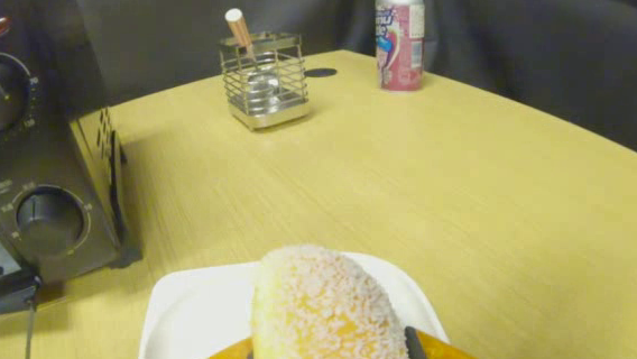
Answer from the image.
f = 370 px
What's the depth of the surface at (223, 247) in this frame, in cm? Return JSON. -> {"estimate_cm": 21.0}
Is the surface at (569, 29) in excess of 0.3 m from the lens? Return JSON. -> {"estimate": true}
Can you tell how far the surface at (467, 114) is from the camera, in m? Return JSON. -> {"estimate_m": 0.371}
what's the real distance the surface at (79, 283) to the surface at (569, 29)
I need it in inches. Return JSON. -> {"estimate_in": 36.1}
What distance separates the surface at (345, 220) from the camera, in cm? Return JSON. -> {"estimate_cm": 22.1}
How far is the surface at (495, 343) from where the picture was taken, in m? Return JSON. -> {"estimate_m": 0.133}
